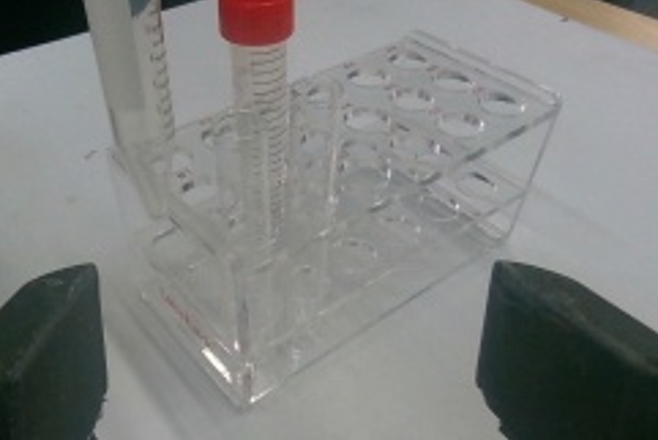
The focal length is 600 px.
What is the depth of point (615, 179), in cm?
30.8
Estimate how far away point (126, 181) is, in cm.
21.0
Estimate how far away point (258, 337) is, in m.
0.200
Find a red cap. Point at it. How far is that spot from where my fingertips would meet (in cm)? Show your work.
Where the fingertips would meet: at (297, 343), depth ≈ 11.2 cm
Red cap: at (268, 28), depth ≈ 15.8 cm
Ahead = object depth − fingertip depth = 15.8 − 11.2 = 4.6 cm
Right of the fingertips ≈ -0.4 cm
Down from the fingertips ≈ -8.1 cm
Total distance = √(ahead² + right² + down²) = √(4.6² + (-0.4)² + (-8.1)²) = 9.3 cm
